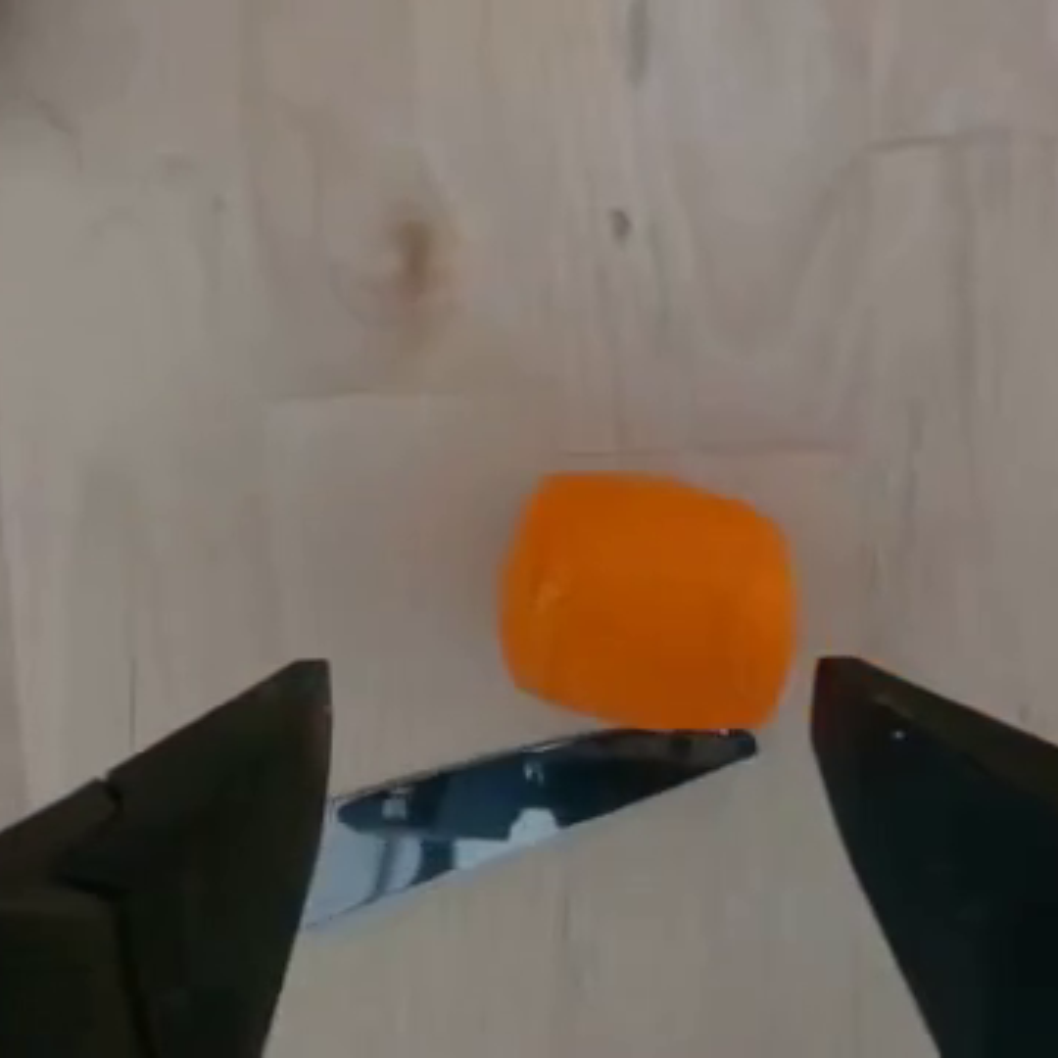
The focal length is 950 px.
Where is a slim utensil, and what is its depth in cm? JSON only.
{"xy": [533, 794], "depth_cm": 15.5}
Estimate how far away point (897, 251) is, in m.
0.14
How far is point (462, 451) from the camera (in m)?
0.15
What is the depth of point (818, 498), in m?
0.14
